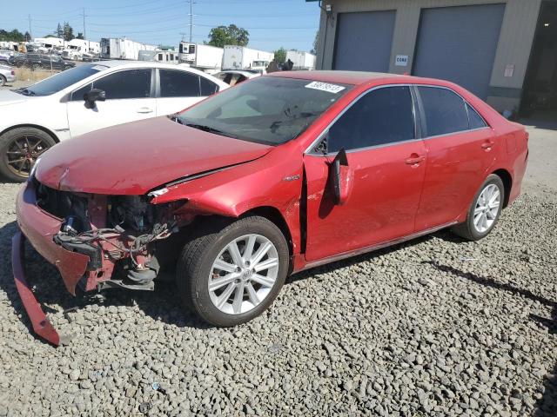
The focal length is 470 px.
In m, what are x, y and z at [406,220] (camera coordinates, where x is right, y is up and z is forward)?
(1.09, -0.10, 3.96)

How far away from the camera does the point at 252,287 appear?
123 inches

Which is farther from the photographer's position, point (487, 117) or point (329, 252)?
point (487, 117)

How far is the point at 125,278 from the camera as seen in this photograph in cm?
292

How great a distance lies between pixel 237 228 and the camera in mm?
2891

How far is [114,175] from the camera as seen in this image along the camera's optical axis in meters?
2.88

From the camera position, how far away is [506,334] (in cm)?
327

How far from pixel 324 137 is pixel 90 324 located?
6.62 ft

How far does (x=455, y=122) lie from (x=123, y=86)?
4.43m

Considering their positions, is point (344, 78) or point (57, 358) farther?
point (344, 78)

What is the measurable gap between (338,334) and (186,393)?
1082 mm

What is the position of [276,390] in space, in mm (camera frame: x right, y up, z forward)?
(-12, -1009, 2578)

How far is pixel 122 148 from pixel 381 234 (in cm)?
211

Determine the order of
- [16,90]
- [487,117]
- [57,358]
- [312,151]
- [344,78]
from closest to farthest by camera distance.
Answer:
[57,358] → [312,151] → [344,78] → [487,117] → [16,90]

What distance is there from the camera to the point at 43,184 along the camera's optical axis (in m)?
3.24

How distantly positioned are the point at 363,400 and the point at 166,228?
1.50 metres

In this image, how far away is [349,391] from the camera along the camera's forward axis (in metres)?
2.60

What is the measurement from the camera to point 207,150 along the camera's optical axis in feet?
10.3

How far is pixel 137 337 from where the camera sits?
2.94m

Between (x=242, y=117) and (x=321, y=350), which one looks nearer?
(x=321, y=350)

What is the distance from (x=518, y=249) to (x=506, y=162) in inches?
35.6

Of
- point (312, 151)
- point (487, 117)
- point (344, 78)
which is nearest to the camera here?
point (312, 151)

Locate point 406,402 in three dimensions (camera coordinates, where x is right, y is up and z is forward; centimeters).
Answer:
(70, -107, 256)
